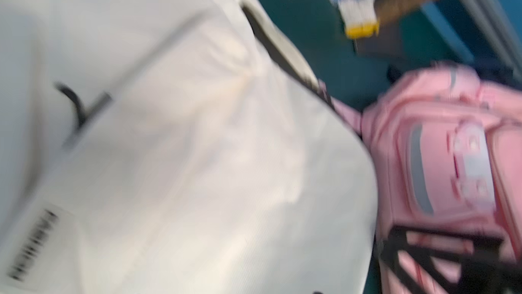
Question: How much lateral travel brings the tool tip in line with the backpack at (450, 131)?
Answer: 29.2cm to the right

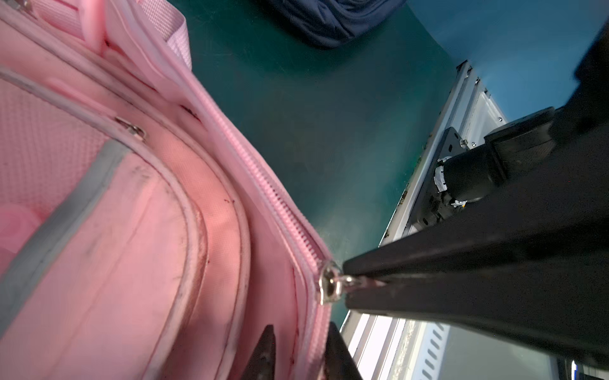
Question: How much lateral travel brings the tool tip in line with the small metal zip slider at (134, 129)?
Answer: 10.2cm to the left

